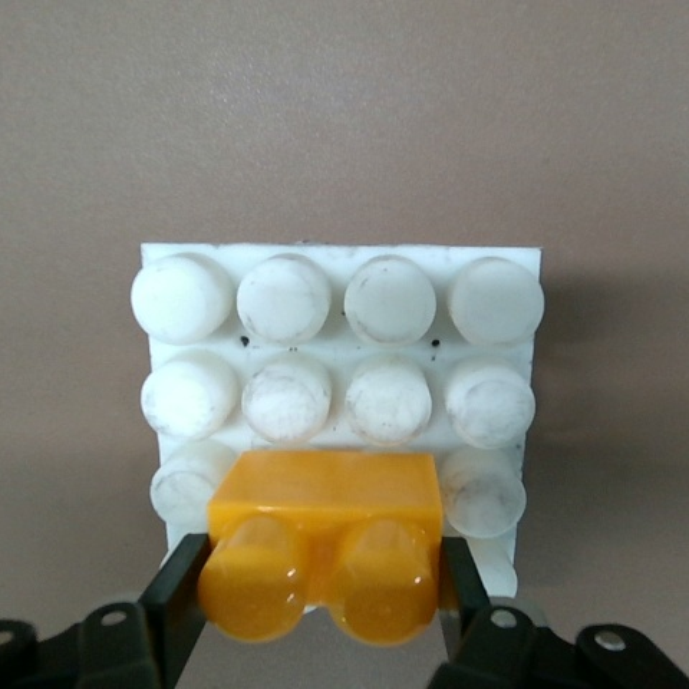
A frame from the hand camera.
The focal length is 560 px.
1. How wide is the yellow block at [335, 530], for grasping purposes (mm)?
Probably around 58 millimetres.
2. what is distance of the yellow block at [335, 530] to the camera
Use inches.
Somewhere near 5.8 inches.
